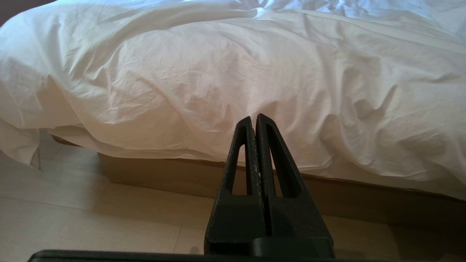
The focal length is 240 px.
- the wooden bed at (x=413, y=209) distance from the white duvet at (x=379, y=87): 0.561 m
